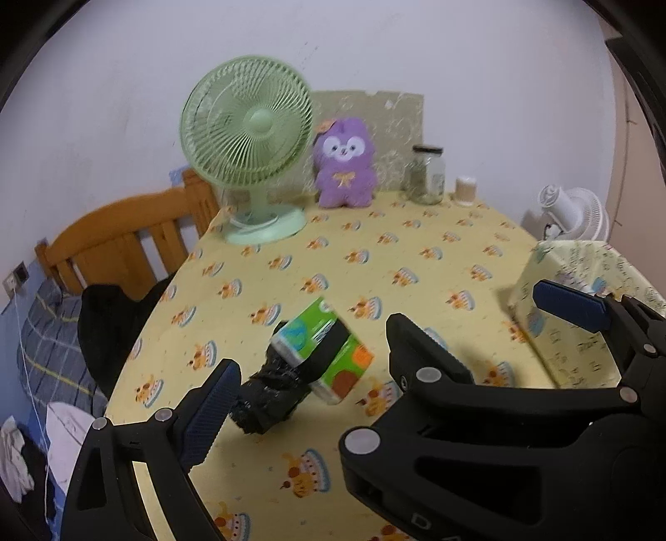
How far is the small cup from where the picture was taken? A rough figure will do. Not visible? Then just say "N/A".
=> From where the picture was taken, the small cup is about 54 centimeters away.
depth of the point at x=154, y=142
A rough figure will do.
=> The distance between the lens and the point at x=154, y=142 is 46 centimeters.
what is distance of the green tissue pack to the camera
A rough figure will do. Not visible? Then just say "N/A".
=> The camera is separated from the green tissue pack by 19 centimeters.
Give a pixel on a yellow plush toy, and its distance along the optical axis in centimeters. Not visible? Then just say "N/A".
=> N/A
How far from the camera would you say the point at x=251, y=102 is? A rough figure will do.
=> The point at x=251, y=102 sits 27 centimeters from the camera.
